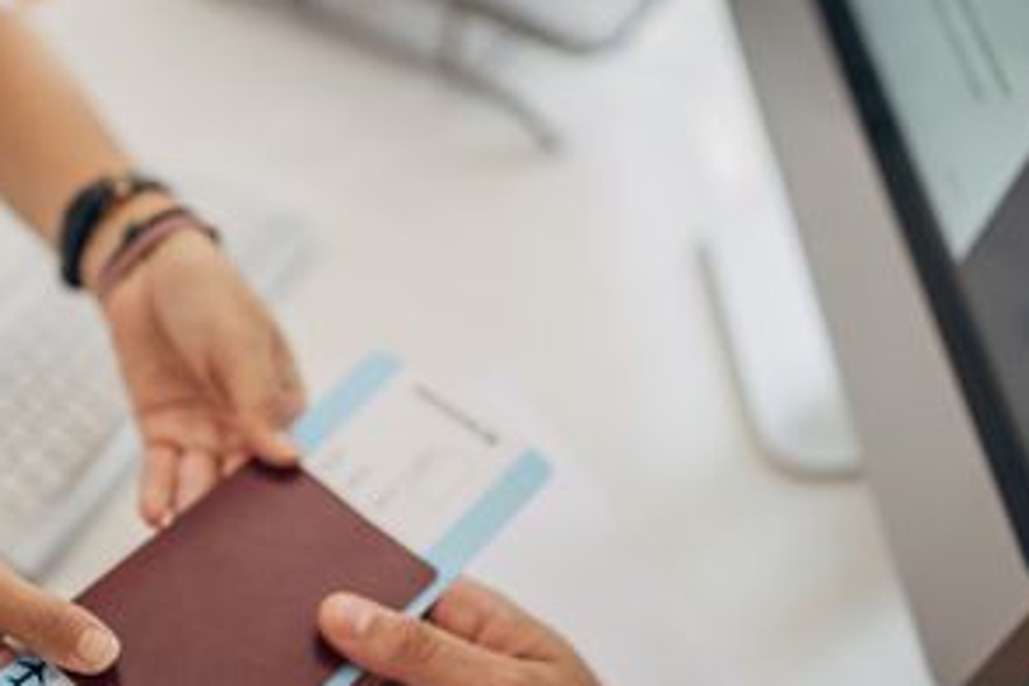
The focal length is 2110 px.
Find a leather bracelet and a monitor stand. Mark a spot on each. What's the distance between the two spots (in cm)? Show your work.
Leather bracelet: pixel (148, 243), depth ~ 96.7 cm
Monitor stand: pixel (778, 334), depth ~ 105.2 cm
Gap in the image plane ~ 31.0 cm
Depth gap = 105.2 - 96.7 = 8.5 cm
Distance = sqrt(gap in the image plane**2 + depth gap**2) = sqrt(31.0**2 + 8.5**2) = 32.1 cm
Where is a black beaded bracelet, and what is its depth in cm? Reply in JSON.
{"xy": [96, 215], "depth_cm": 99.1}
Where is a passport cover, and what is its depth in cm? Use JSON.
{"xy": [236, 614], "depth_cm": 82.1}
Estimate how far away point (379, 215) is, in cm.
111.8
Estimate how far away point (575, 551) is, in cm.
98.5
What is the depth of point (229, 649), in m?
0.811
